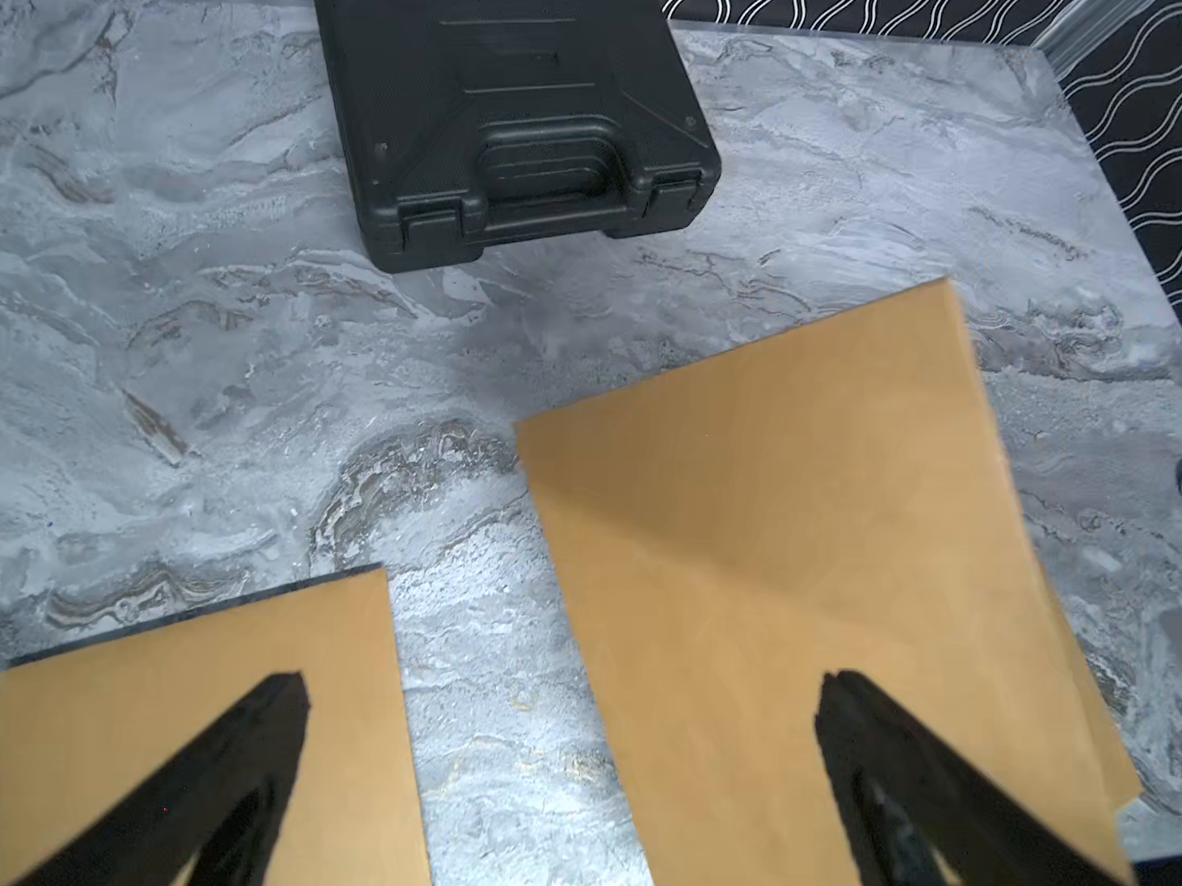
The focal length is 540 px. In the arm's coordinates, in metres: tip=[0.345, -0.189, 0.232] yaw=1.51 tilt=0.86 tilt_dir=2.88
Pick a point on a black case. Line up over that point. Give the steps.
Black case: pixel (511, 111)
Where the gripper would land: (477, 651)
Offset right in the picture ≈ -0.003 m
Offset up in the picture ≈ 0.280 m
Picture right, in the arm's axes = (cos(yaw), sin(yaw)) = (cos(1.51), sin(1.51)) = (0.061, 0.998)
Picture up, in the arm's axes = (-sin(yaw), cos(yaw)) = (-0.998, 0.061)
Move = offset right × picture right + offset up × picture up = -0.003 × (0.061, 0.998) + 0.280 × (-0.998, 0.061) = (-0.280, 0.014) m
Target = tip + move = (0.345, -0.189) + (-0.280, 0.014) = (0.065, -0.175) m
Length of the move = √((-0.280)² + 0.014²) = 0.280 m
Lined up before moving (within 0.02 m)? 0.280 ≥ 0.02, so no
